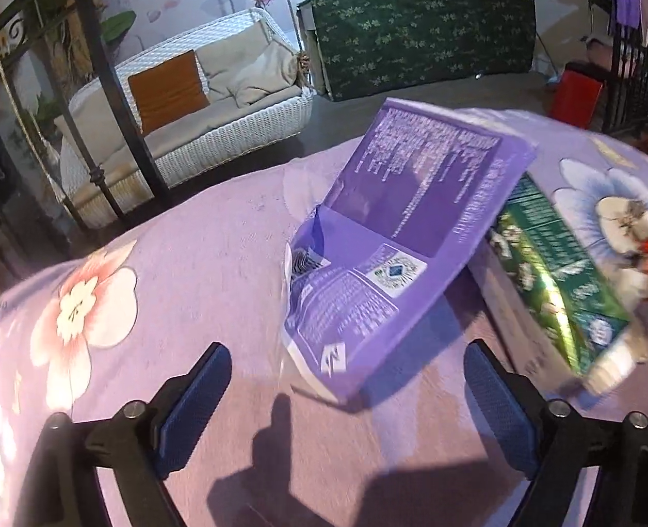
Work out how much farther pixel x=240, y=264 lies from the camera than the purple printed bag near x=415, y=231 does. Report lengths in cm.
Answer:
Just about 6.7 cm.
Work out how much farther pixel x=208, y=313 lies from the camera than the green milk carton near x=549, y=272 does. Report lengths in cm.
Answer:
Just about 8.7 cm.
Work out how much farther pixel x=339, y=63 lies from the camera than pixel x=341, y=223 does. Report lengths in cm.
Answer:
Just about 159.5 cm.
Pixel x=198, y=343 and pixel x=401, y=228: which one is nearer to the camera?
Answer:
Pixel x=401, y=228 is closer.
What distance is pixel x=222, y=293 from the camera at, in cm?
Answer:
Roughly 20.7 cm.
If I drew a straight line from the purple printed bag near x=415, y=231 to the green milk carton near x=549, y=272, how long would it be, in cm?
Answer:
Around 6.9 cm.
